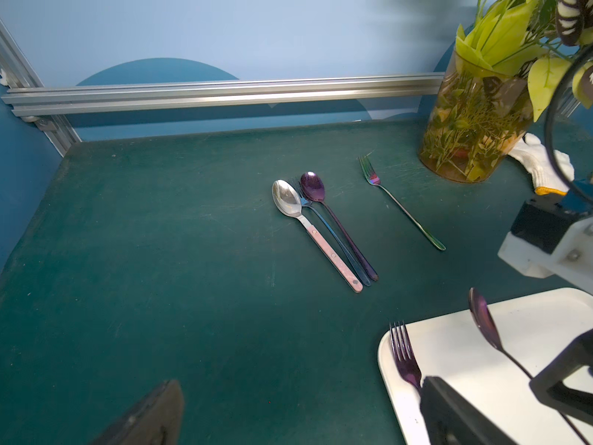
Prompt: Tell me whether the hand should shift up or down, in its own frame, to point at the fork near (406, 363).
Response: down

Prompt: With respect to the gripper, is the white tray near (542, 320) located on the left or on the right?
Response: right

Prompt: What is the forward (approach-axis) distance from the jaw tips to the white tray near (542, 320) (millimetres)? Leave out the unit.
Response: 165

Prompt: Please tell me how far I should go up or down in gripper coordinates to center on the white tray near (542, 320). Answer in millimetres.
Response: down by 133

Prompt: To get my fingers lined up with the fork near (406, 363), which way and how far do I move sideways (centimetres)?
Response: right by 11.1

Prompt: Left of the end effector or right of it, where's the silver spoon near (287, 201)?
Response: left

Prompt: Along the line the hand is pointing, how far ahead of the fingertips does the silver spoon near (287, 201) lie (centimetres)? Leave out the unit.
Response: 29.9

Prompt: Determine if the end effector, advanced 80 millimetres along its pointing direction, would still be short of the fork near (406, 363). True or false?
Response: true

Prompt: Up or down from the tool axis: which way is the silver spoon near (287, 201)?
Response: down

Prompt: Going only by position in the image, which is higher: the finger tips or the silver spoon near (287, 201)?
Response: the silver spoon near (287, 201)

